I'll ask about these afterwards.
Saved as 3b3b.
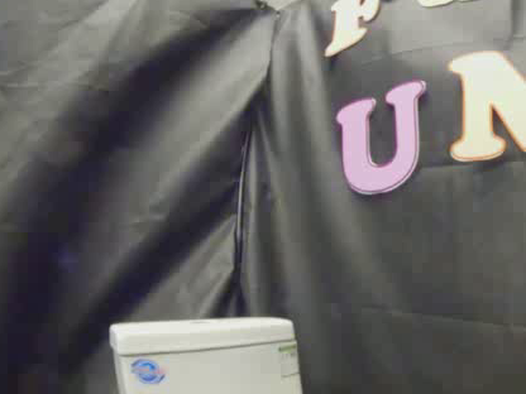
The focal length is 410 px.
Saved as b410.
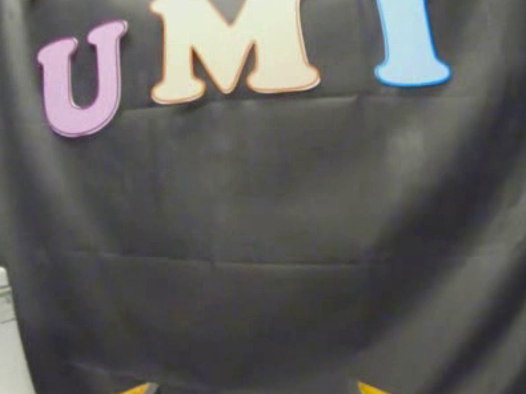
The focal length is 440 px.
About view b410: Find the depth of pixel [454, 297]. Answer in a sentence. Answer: Seen from the camera, pixel [454, 297] lies at a depth of 738 mm.
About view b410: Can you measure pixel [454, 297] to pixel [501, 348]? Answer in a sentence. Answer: Going straight from pixel [454, 297] to pixel [501, 348] covers 168 mm.
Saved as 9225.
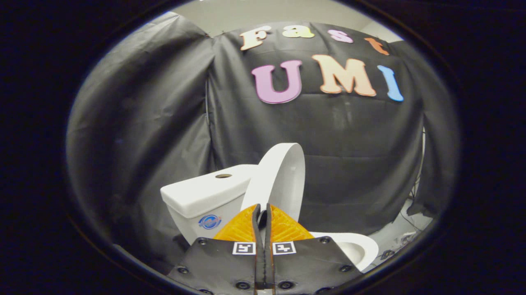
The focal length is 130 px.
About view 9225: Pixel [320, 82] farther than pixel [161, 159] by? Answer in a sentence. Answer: The depth of pixel [320, 82] minus the depth of pixel [161, 159] comes out to 114 mm.
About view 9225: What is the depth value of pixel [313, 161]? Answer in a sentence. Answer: Looking through the camera, pixel [313, 161] is about 668 mm away.
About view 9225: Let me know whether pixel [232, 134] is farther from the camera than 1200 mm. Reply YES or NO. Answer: NO
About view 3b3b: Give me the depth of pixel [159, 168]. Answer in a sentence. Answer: The distance between the lens and pixel [159, 168] is 1157 mm.
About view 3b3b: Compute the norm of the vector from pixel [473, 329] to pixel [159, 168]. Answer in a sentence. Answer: Pixel [159, 168] lies at a distance from pixel [473, 329] of about 935 mm.
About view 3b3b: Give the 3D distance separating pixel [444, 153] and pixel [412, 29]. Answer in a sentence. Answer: The actual distance between pixel [444, 153] and pixel [412, 29] is close to 457 mm.
